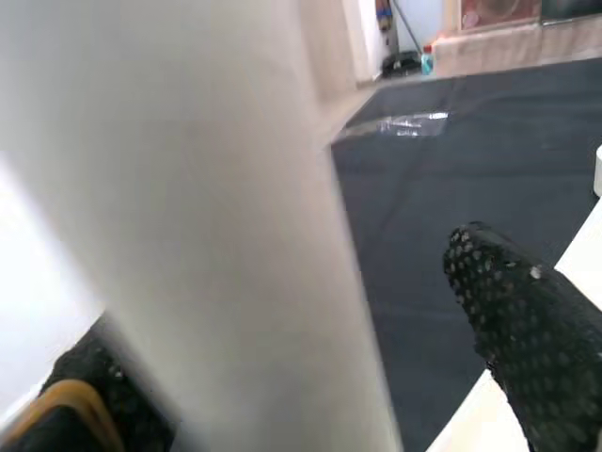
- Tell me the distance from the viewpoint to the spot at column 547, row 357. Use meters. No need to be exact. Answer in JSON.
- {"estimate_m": 0.06}
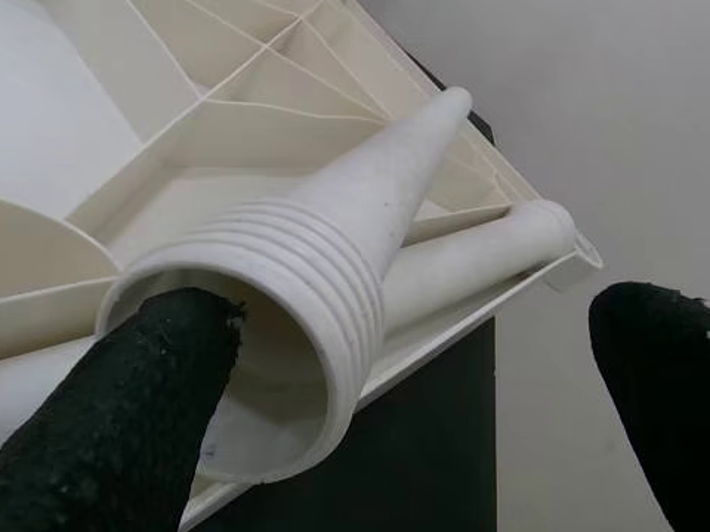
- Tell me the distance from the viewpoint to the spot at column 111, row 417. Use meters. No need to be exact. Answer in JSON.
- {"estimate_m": 0.06}
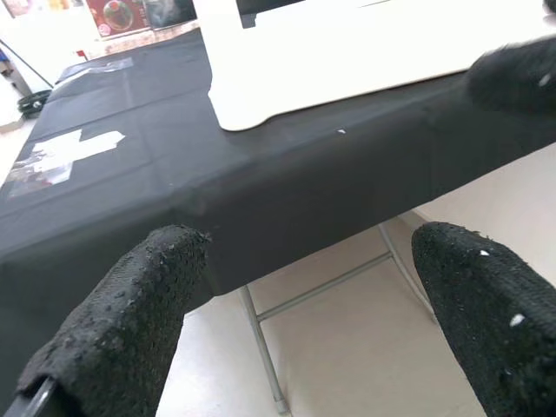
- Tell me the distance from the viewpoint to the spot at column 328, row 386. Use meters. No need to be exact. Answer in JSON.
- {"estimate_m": 0.84}
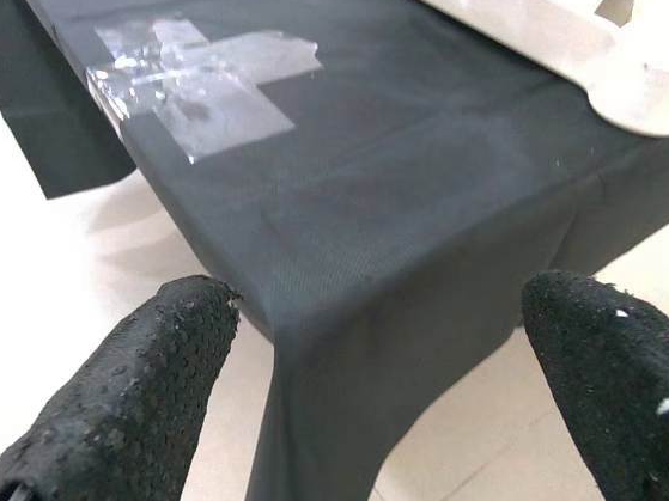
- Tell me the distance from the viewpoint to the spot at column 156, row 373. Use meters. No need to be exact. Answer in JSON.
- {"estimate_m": 0.07}
